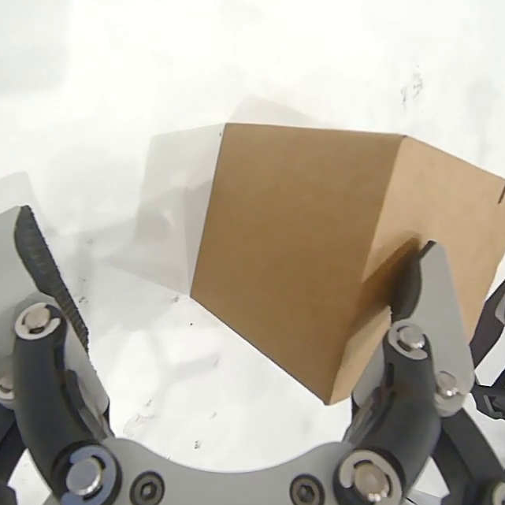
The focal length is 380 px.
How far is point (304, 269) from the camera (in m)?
0.120
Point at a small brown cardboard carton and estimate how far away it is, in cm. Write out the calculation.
Pixel: (315, 220)
Endpoints: (285, 370), (392, 135)
Apparent size = √((392 - 285)² + (370 - 135)²) = 258 px
True size ≈ 8.1 cm
Depth = focal length × true size / apparent size = 380 × 8.1 / 258 = 11.9 cm
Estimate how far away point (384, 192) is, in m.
0.103
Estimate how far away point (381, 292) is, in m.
0.114
